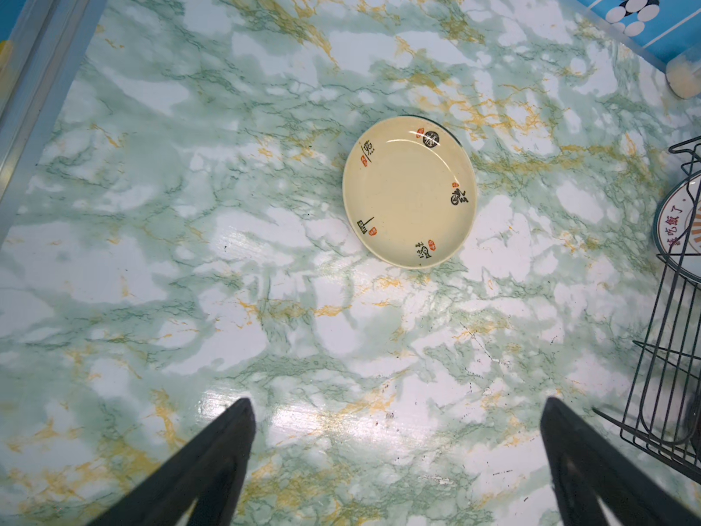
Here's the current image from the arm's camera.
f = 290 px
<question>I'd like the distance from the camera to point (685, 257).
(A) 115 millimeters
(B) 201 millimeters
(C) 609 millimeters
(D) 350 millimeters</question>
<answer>D</answer>
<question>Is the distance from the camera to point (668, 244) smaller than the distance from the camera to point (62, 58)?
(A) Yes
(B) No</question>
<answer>B</answer>
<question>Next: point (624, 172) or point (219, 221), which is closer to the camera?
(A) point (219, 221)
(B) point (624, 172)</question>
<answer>A</answer>
